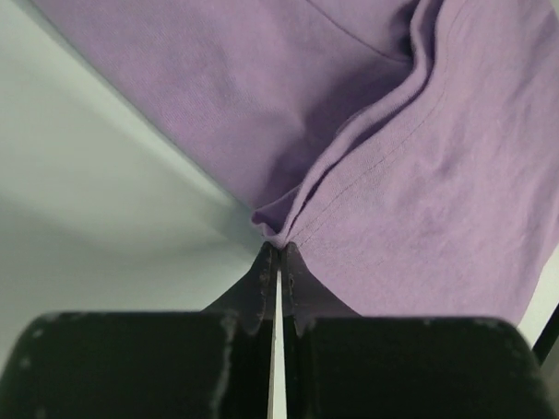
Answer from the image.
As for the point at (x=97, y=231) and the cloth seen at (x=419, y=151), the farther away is the cloth seen at (x=419, y=151).
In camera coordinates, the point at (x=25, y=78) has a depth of 106 millimetres.
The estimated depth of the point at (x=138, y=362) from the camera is 32 millimetres.
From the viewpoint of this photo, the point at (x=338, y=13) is 149 millimetres away.
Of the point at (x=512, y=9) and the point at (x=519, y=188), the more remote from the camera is the point at (x=519, y=188).
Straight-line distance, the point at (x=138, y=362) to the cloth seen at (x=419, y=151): 175 millimetres.
